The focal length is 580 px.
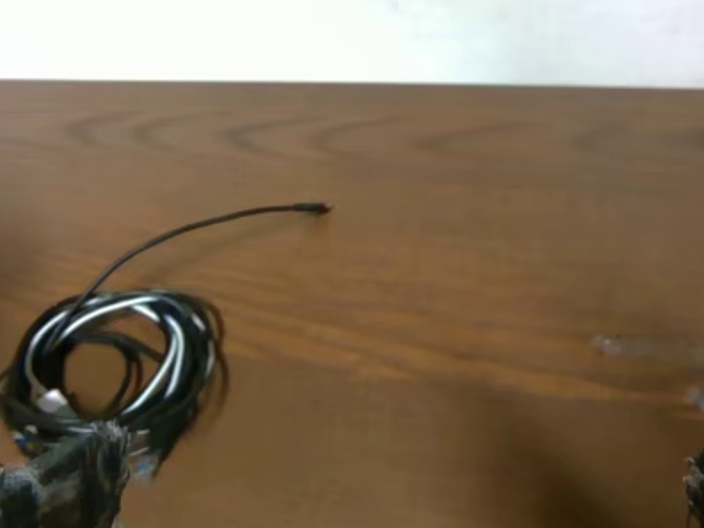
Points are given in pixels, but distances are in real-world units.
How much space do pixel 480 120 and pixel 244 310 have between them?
281 millimetres

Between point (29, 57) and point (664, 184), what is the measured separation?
72.4cm

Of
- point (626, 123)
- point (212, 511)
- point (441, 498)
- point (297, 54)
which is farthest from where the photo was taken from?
point (297, 54)

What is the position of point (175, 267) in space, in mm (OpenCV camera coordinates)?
(-137, 3, 461)

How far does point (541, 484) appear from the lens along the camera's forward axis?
0.29m

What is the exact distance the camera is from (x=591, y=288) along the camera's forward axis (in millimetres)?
373

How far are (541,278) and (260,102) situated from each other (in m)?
0.37

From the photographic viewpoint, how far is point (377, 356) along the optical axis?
0.37 metres

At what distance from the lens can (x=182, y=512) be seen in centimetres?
31.9

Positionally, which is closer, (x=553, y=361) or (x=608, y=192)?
(x=553, y=361)

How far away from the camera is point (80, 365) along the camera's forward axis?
1.341ft

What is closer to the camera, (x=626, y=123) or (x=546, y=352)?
(x=546, y=352)

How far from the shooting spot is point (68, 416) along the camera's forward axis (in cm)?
36.4

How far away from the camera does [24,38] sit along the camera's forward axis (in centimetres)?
71.1

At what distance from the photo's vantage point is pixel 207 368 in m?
0.38

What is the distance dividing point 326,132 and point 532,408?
0.34 metres

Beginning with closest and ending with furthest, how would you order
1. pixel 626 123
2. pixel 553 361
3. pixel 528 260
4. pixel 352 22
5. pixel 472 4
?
1. pixel 553 361
2. pixel 528 260
3. pixel 626 123
4. pixel 472 4
5. pixel 352 22

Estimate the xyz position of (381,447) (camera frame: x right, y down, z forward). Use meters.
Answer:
(0.017, 0.104, 0.323)

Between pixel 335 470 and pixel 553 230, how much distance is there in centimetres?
23.2

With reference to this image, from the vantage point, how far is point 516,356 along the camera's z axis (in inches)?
13.69

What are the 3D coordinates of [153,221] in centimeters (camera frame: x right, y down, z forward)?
(-16.9, -3.6, 50.9)

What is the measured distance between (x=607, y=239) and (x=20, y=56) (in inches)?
28.04

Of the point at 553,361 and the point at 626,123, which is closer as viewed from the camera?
the point at 553,361
